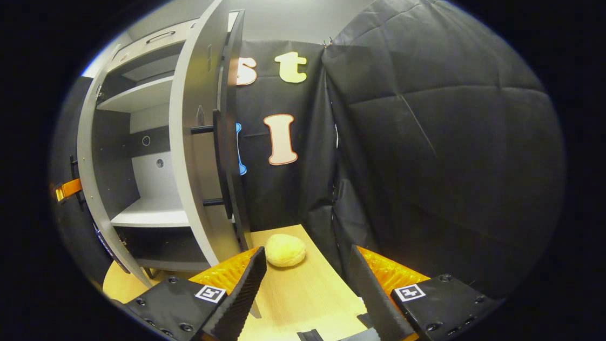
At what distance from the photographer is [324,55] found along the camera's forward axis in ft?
2.903

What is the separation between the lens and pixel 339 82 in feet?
2.457

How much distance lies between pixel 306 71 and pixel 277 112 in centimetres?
35.9

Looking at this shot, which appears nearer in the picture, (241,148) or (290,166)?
(241,148)

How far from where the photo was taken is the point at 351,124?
2.479 ft

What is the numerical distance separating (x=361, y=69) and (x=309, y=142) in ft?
1.727

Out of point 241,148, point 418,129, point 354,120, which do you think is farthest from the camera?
point 241,148

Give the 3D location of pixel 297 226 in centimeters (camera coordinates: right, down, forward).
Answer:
(-3.3, 35.9, 93.5)

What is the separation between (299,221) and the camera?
102.7 centimetres

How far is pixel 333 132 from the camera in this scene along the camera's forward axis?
939 millimetres

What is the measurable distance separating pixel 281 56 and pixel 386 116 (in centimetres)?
77.4

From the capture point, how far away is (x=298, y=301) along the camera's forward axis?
0.408 metres

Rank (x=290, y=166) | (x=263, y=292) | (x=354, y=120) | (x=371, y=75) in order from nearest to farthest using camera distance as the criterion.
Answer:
(x=263, y=292) → (x=371, y=75) → (x=354, y=120) → (x=290, y=166)

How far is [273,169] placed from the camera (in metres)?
0.907

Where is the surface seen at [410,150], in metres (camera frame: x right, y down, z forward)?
(0.315, -0.070, 0.443)

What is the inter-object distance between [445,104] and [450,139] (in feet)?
0.329

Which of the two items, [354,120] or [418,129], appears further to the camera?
[354,120]

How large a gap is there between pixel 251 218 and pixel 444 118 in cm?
97.8

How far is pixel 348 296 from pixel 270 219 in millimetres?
651

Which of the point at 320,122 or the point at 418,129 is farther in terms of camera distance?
the point at 320,122

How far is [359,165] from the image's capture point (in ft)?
2.537

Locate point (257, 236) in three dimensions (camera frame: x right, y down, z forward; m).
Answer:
(-0.252, 0.405, 0.865)

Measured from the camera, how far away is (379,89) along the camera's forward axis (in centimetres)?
50.7
